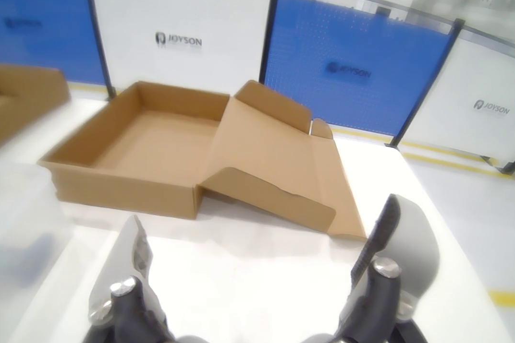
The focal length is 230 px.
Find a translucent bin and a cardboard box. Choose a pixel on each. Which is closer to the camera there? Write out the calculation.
Translucent bin: pixel (15, 226), depth ≈ 19.9 cm
Cardboard box: pixel (158, 145), depth ≈ 45.6 cm
Depths: 19.9 < 45.6
Closer: translucent bin
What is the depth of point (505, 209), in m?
2.032
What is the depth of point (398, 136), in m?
2.424
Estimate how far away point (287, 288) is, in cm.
29.0
